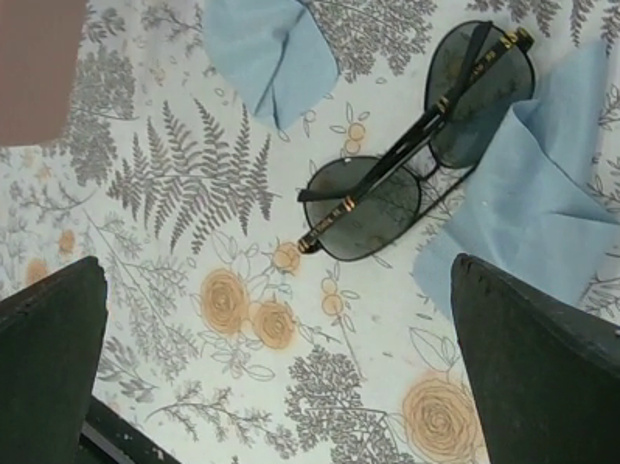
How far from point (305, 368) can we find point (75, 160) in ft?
0.845

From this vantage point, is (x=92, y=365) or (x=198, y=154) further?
(x=198, y=154)

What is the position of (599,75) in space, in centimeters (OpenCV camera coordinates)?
(11.4, -6.2, 24.1)

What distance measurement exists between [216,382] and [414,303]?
14.6 cm

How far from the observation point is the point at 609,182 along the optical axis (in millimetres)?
246

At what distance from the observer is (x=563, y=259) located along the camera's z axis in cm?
24.2

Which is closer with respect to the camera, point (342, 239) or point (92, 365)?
point (92, 365)

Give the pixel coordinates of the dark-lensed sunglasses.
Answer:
(417,151)

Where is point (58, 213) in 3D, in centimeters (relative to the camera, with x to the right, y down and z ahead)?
(-20.3, -1.5, 48.0)

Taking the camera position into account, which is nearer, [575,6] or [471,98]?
[575,6]

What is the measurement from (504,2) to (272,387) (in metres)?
0.234

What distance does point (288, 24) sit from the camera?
33.1 cm

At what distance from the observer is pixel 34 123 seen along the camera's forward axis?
0.324 metres

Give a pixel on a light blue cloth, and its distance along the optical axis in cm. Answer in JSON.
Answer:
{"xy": [525, 190], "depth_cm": 25.7}

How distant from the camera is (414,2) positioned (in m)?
0.293

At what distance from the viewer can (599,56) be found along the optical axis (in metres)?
0.241

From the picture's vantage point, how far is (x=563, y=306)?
0.111 m

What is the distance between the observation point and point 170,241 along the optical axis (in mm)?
401

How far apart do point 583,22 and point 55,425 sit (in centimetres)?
24.3
